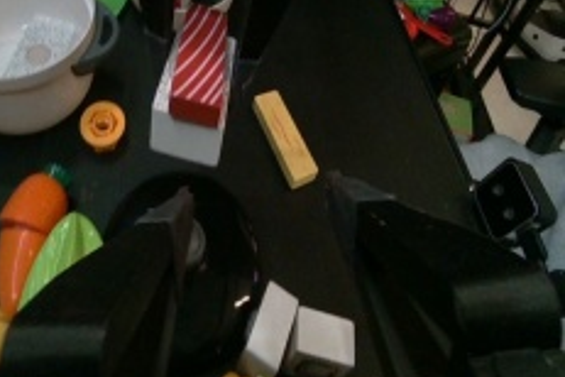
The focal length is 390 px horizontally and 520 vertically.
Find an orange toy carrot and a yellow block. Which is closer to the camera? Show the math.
Orange toy carrot: at (18, 216), depth ≈ 23.4 cm
Yellow block: at (282, 135), depth ≈ 35.2 cm
Depths: 23.4 < 35.2
Closer: orange toy carrot
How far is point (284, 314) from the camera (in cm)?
25.1
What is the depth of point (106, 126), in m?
0.32
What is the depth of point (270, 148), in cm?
35.6
